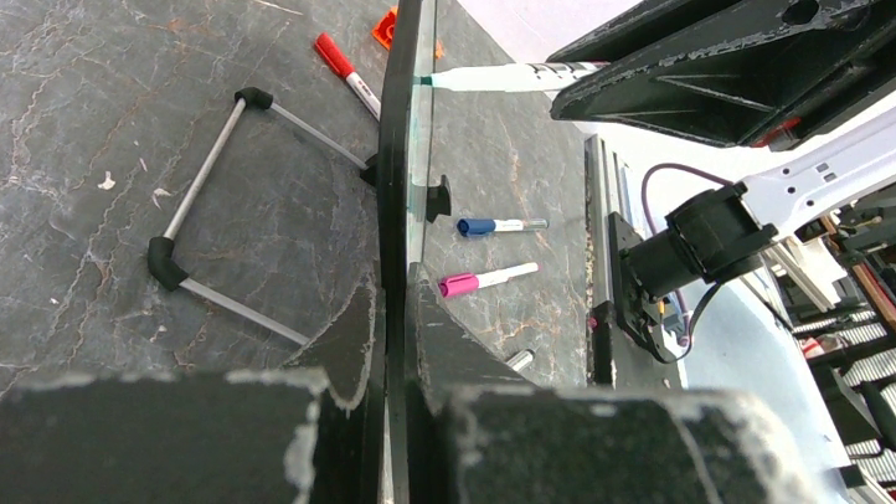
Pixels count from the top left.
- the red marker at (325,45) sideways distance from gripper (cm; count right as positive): -6
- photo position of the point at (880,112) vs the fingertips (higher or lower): higher
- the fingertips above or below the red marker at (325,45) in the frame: below
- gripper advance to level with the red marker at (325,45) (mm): 295
